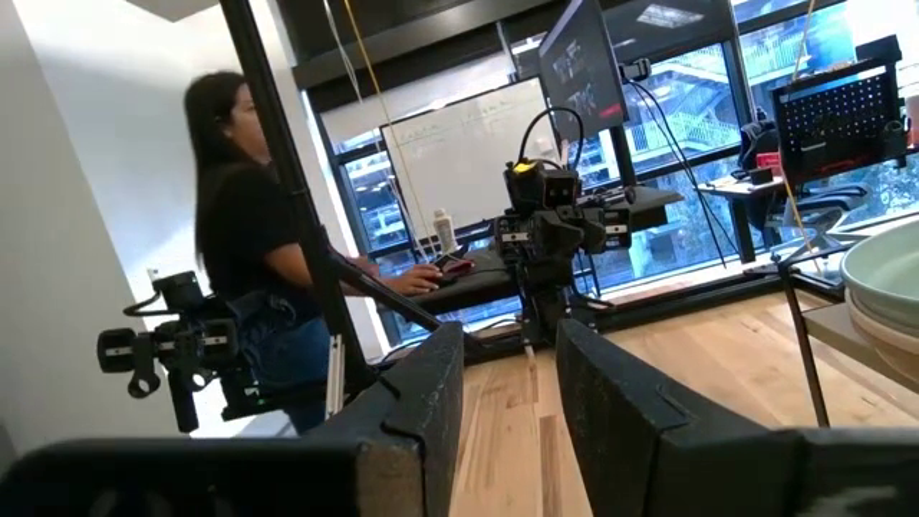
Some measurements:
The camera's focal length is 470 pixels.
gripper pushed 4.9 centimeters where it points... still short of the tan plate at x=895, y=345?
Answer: yes
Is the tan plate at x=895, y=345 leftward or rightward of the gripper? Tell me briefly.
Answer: From the hand's current position, the tan plate at x=895, y=345 is to the right.
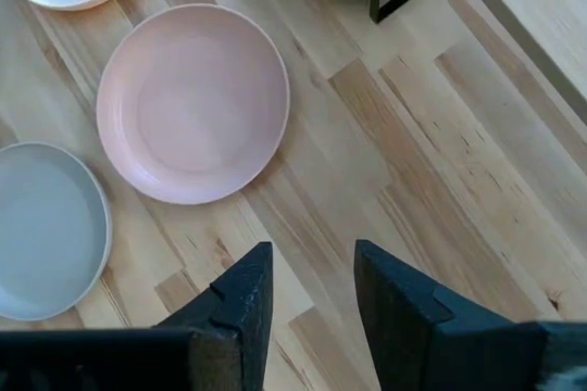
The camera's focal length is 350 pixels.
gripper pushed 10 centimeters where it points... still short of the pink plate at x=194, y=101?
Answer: yes
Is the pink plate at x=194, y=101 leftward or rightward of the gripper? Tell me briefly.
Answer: From the hand's current position, the pink plate at x=194, y=101 is to the left.
